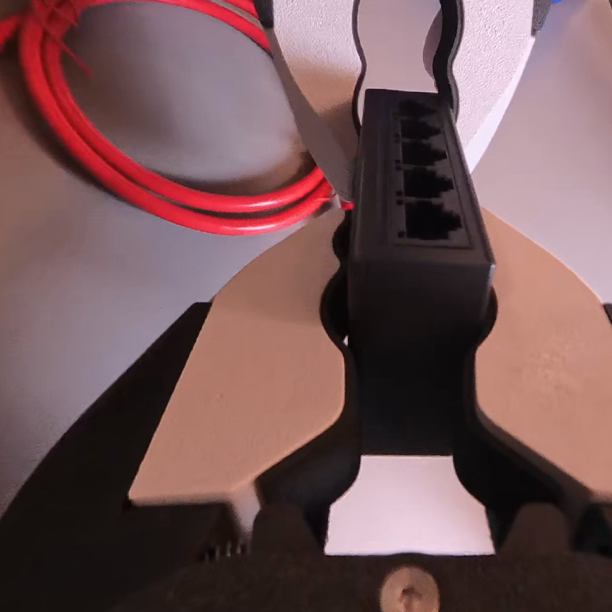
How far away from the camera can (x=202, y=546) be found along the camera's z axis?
66mm

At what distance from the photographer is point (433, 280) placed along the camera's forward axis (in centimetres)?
7.9

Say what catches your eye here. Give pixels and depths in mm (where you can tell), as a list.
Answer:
- black switch [414,347]: 89 mm
- cord [103,100]

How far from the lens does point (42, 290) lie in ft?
0.563

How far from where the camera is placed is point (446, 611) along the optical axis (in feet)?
0.167

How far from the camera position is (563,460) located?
0.208ft
